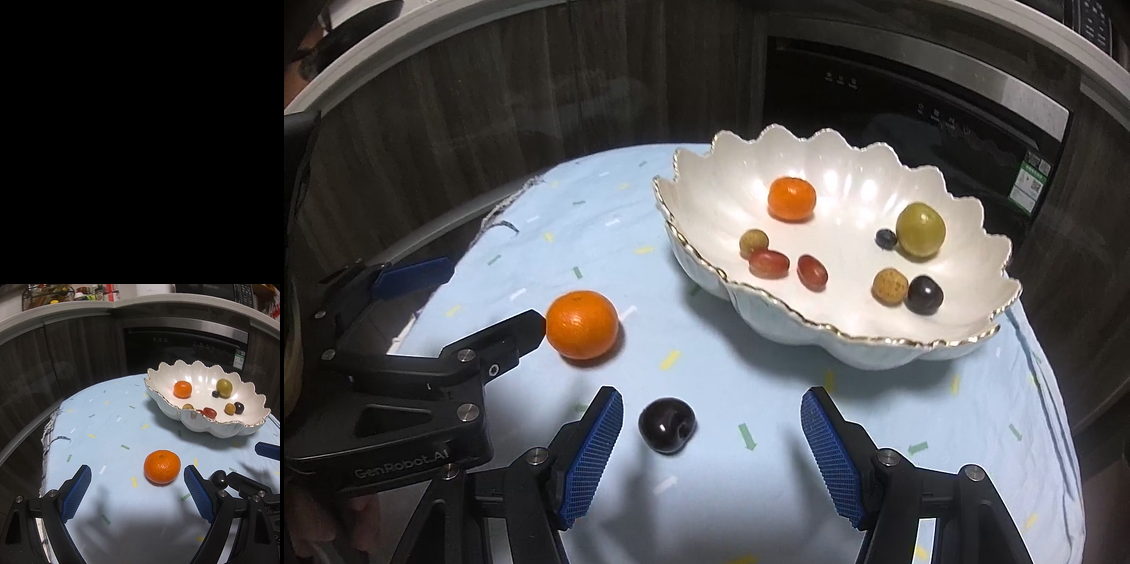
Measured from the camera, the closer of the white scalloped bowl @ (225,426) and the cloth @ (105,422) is the white scalloped bowl.
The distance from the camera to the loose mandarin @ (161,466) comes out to 14.5 centimetres.
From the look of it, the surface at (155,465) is 14.7 centimetres from the camera.
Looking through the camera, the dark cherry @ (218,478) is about 13.8 centimetres away.
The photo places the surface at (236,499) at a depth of 6.0 centimetres.
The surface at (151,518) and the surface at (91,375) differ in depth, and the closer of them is the surface at (151,518).
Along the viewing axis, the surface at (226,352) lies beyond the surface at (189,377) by 5.6 centimetres.
